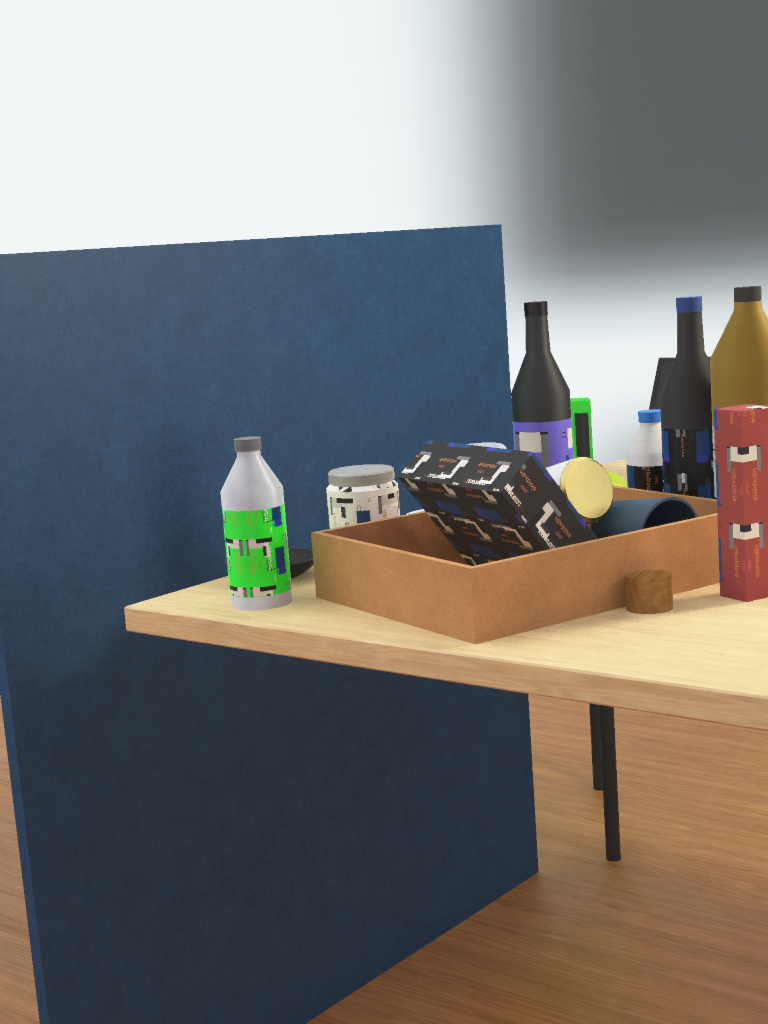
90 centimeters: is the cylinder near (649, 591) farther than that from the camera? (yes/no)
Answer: yes
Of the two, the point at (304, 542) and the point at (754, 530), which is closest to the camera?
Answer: point at (754, 530)
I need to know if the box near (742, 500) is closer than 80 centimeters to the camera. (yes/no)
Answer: no
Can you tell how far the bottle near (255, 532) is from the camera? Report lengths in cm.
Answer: 165
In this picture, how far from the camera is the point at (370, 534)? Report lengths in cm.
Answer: 173
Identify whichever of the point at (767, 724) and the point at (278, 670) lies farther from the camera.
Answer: point at (278, 670)
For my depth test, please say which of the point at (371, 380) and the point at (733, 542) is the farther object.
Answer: point at (371, 380)
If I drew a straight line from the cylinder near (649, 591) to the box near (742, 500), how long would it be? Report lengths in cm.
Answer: 13
